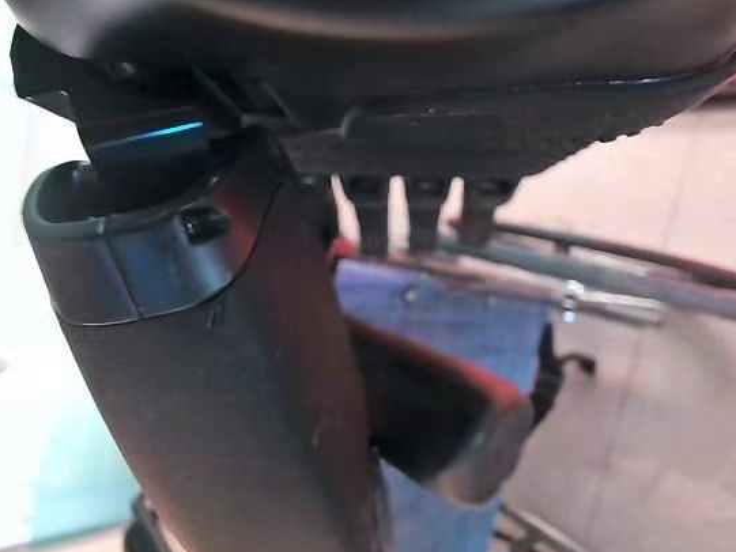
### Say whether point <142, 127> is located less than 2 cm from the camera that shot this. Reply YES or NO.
NO

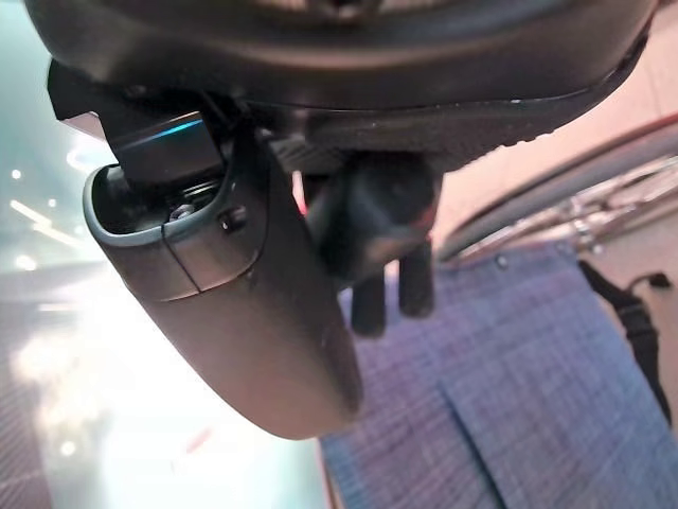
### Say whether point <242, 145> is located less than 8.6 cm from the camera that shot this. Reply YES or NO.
YES

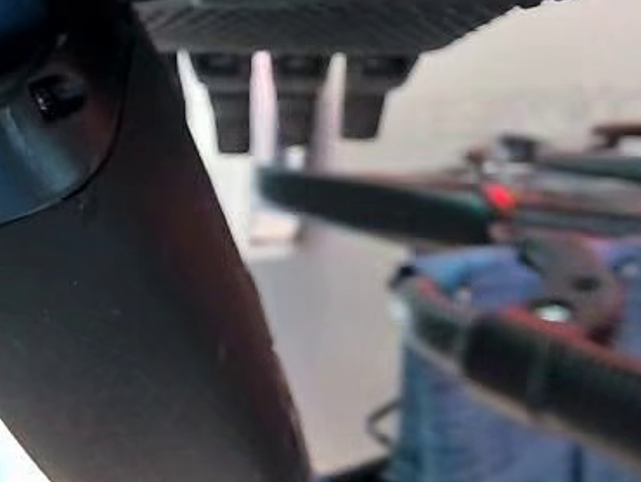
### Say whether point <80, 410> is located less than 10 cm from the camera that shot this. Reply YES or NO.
YES

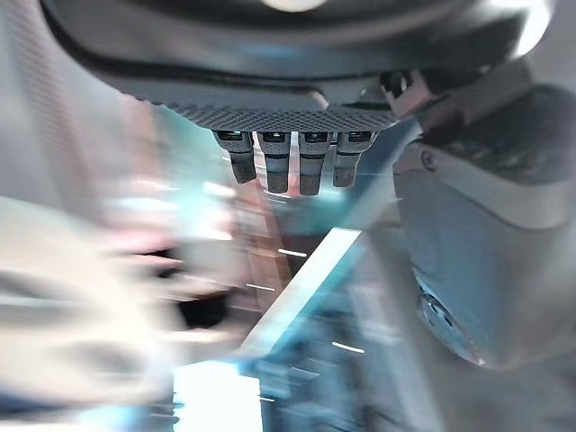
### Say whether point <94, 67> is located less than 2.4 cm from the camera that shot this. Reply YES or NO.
NO

